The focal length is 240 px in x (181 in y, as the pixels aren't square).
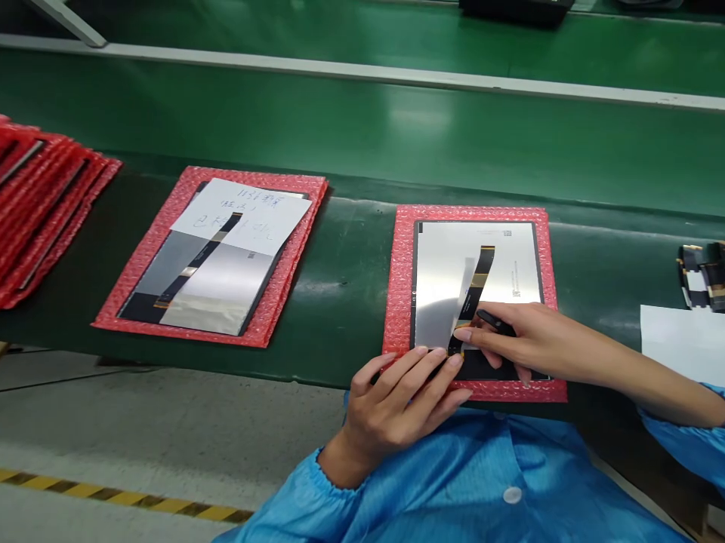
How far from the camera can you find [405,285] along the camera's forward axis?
10.67 inches

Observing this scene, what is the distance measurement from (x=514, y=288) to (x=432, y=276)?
96 millimetres

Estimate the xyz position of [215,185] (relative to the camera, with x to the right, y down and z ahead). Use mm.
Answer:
(-184, -152, 383)

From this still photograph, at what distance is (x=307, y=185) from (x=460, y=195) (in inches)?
8.08

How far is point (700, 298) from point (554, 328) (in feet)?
0.779

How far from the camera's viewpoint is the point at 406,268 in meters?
0.276

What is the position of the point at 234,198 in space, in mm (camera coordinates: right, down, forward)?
(-157, -127, 369)

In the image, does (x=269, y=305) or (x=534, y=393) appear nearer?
(x=534, y=393)

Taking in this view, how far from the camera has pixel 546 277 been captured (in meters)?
0.228

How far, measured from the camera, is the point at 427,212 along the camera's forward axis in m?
0.287

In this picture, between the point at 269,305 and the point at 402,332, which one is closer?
the point at 402,332

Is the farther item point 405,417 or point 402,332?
point 402,332

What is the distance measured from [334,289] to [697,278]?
17.28 inches

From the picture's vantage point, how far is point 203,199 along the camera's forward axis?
38.3 centimetres

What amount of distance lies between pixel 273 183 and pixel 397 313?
28.3 cm

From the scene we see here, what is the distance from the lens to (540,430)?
27.7cm

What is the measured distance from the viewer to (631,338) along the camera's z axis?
0.191 m

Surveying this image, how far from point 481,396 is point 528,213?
0.928 ft

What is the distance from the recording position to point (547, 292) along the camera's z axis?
224 mm

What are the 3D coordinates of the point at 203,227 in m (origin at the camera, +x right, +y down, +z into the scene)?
(-0.190, -0.074, 0.369)

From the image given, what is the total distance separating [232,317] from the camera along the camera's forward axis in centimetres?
32.0
